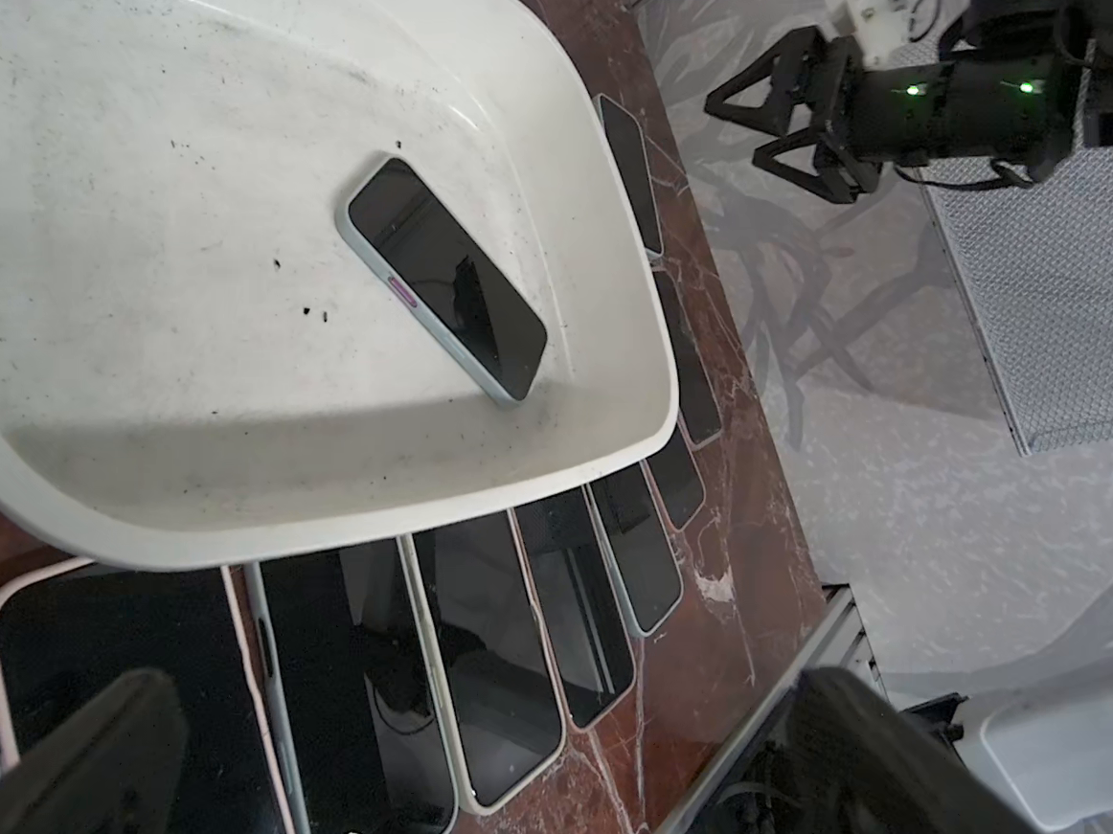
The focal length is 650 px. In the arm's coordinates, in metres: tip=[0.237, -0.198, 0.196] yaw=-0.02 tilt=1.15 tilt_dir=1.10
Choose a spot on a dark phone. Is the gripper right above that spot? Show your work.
Dark phone: pixel (477, 595)
Spot straight below the gripper: (98, 707)
Offset right in the picture ≈ 0.166 m
Offset up in the picture ≈ 0.047 m
Picture right, in the arm's axes = (cos(yaw), sin(yaw)) = (cos(-0.02), sin(-0.02)) = (1.000, -0.020)
Picture up, in the arm's axes = (-sin(yaw), cos(yaw)) = (0.020, 1.000)
Move = offset right × picture right + offset up × picture up = 0.166 × (1.000, -0.020) + 0.047 × (0.020, 1.000) = (0.167, 0.044) m
Target = tip + move = (0.237, -0.198) + (0.167, 0.044) = (0.404, -0.154) m
Distance to move = √(0.167² + 0.044²) = 0.173 m
Lined up (within 0.02 m)? 0.173 ≥ 0.02, so no
